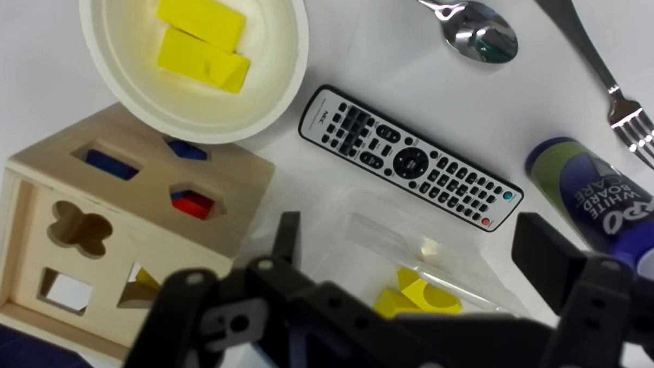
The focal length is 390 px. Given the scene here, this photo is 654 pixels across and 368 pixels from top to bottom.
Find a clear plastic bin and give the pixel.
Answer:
(372,231)

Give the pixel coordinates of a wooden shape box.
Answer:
[199, 164]

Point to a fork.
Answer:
[592, 57]

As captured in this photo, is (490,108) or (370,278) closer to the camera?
(490,108)

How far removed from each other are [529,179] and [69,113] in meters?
0.419

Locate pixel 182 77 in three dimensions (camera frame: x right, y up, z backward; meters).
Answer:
(-0.116, 0.085, -0.316)

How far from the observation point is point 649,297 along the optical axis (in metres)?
0.110

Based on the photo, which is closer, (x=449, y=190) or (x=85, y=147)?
(x=85, y=147)

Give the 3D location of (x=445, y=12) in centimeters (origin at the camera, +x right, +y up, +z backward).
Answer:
(8.9, 12.8, -29.4)

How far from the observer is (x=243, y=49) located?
31.6 cm

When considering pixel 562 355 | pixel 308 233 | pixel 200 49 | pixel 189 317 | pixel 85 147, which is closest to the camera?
pixel 562 355

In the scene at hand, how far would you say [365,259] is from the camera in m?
0.410

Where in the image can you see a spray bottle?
[603,197]

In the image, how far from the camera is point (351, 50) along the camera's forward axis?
316 millimetres

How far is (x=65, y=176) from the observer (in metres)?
0.234

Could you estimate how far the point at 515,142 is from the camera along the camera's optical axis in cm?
34.3

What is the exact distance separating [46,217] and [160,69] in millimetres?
134

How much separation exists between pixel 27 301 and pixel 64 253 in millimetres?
62

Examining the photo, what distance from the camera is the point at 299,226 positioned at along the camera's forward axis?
14.2 cm

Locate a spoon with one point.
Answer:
(477, 32)

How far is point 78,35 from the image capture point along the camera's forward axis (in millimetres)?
325

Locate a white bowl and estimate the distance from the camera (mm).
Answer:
(275, 102), 285 mm

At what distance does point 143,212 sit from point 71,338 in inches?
5.17
